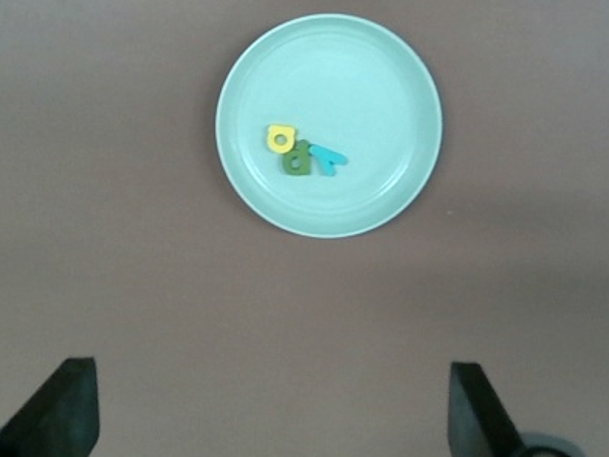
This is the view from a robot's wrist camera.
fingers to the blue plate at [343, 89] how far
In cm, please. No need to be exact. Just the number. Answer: 40
